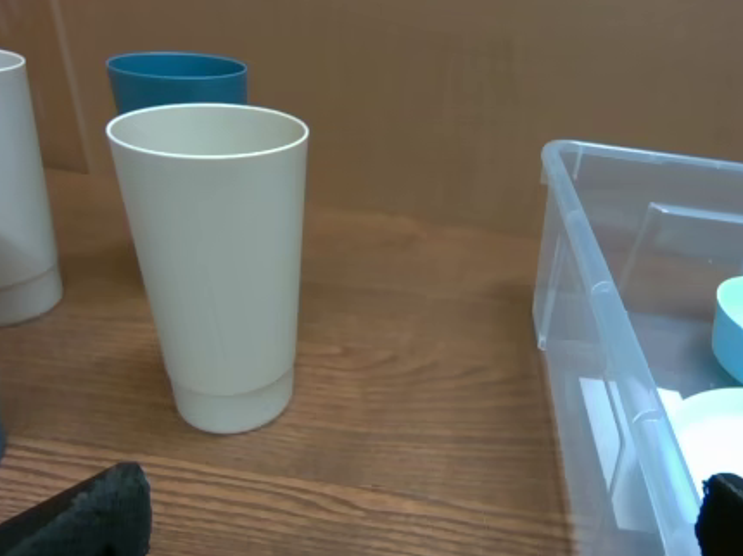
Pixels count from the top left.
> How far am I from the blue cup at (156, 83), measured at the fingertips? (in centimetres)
34.1
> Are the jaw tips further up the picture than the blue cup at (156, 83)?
no
